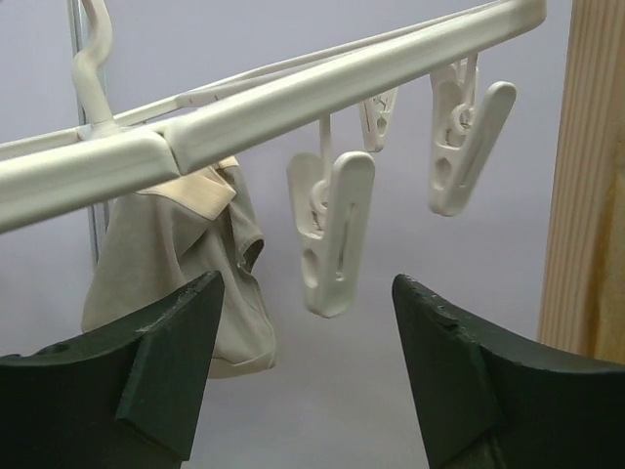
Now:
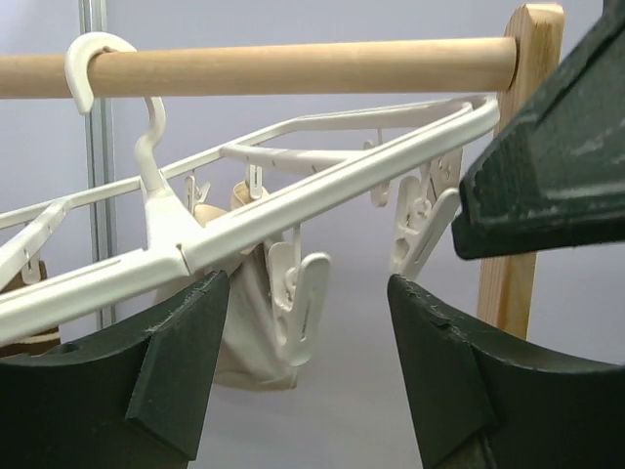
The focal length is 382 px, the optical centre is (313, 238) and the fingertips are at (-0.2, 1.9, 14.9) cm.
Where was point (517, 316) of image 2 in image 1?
[622, 264]
